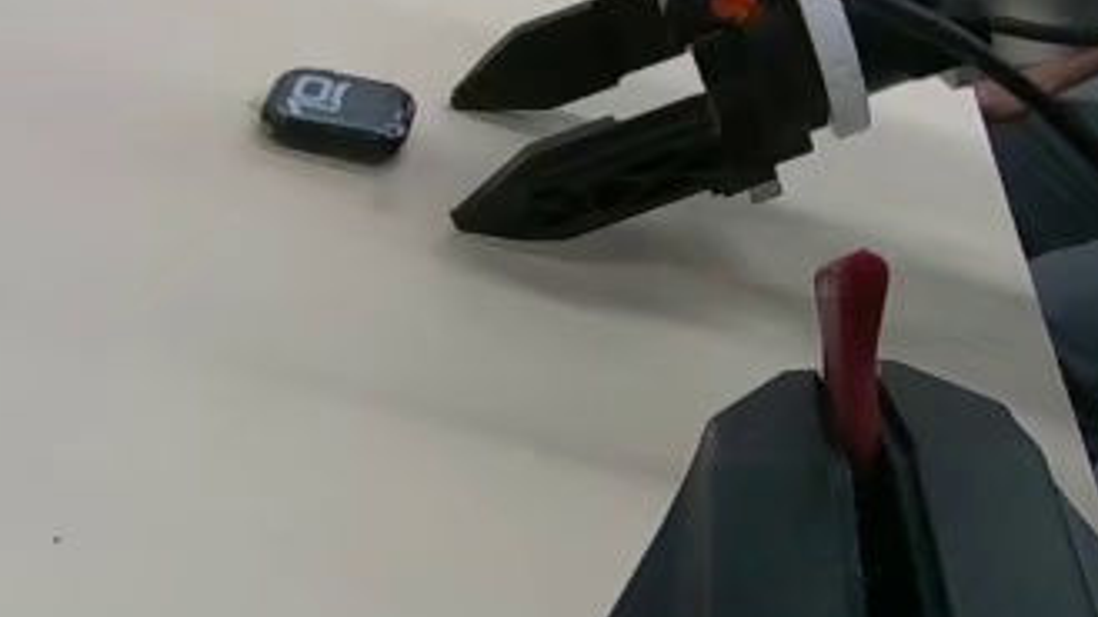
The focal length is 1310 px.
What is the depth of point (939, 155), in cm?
50.2
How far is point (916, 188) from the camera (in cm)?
47.0
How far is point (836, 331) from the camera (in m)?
0.086
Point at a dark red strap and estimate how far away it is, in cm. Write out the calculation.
Pixel: (856, 281)
Endpoints: (852, 255), (852, 458)
Span in pixels = 458 - 255 = 203 px
True span ≈ 1.3 cm
Distance from the camera = focal length * true span / span in pixels = 1310 * 1.3 / 203 = 8.4 cm
